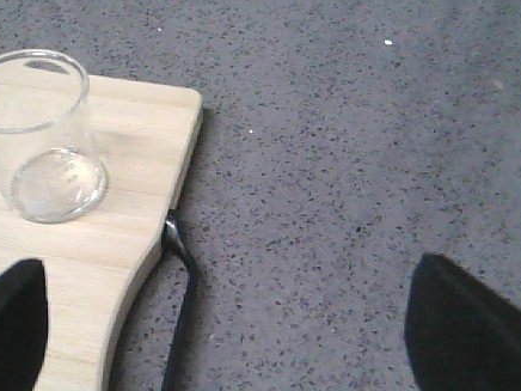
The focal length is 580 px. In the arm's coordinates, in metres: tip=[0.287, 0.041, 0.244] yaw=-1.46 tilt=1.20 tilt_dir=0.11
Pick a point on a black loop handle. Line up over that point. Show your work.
Black loop handle: at (173, 244)
Spot straight below the gripper: below the image
Offset right in the image ≈ -0.029 m
Offset up in the image ≈ 0.096 m
Image right, in the arm's axes = (cos(yaw), sin(yaw)) = (cos(-1.46), sin(-1.46)) = (0.111, -0.994)
Image up, in the arm's axes = (-sin(yaw), cos(yaw)) = (0.994, 0.111)
Move = offset right × image right + offset up × image up = -0.029 × (0.111, -0.994) + 0.096 × (0.994, 0.111) = (0.092, 0.039) m
Target = tip + move = (0.287, 0.041) + (0.092, 0.039) = (0.379, 0.080) m
Distance to move = √(0.092² + 0.039²) = 0.100 m
Lined up to begin with (within 0.02 m)? 0.100 ≥ 0.02, so no
